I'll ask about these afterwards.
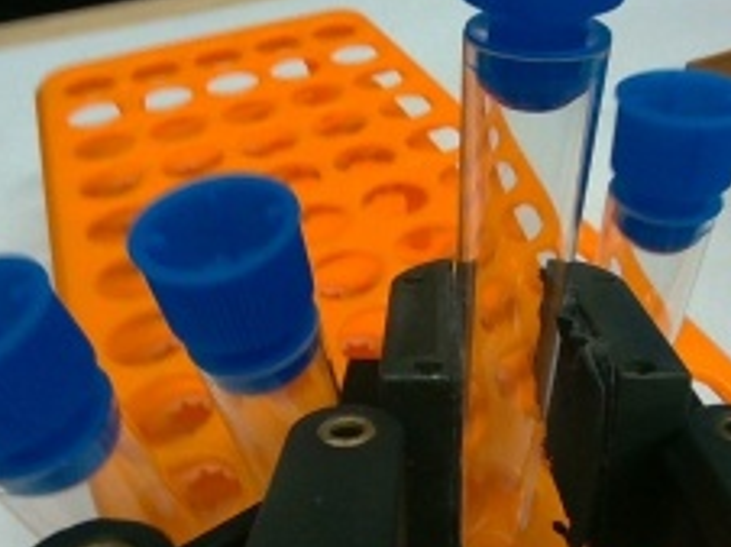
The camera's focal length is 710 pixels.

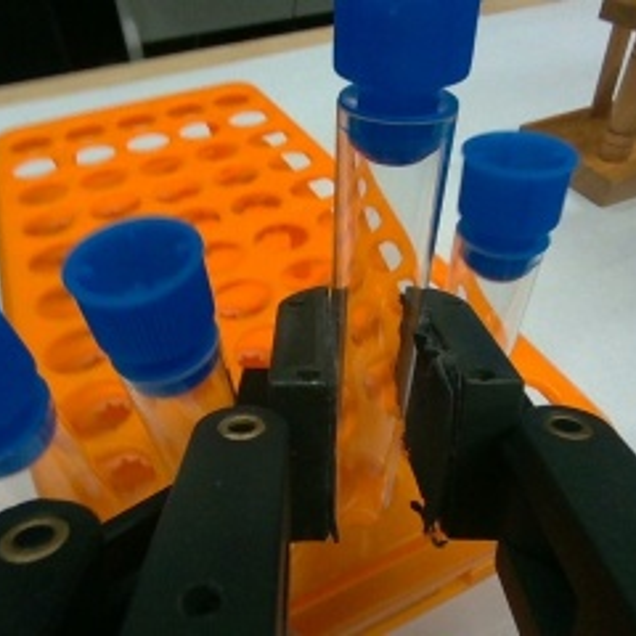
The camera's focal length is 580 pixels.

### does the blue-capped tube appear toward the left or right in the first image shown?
Right.

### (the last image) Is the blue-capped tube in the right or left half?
Right.

